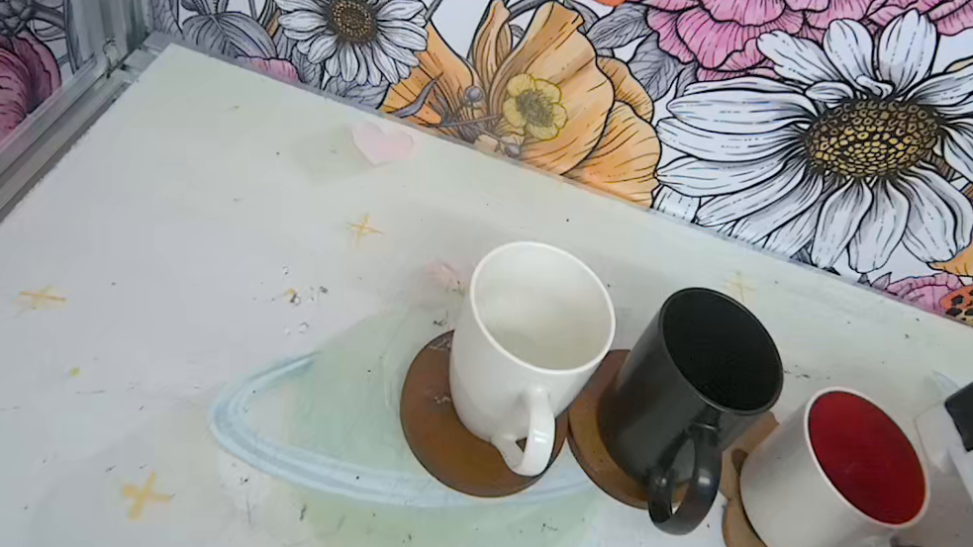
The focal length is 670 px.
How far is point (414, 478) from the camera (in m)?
0.396
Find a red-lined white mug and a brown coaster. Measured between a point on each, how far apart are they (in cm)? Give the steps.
Red-lined white mug: pixel (834, 495), depth ≈ 37.7 cm
Brown coaster: pixel (464, 462), depth ≈ 40.2 cm
Difference in the image plane ≈ 21.3 cm
Depth difference = 40.2 - 37.7 = 2.5 cm
Distance = sqrt(difference in the image plane^2 + depth difference^2) = sqrt(21.3^2 + 2.5^2) = 21.4 cm
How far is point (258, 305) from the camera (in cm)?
43.5
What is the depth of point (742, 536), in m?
0.438
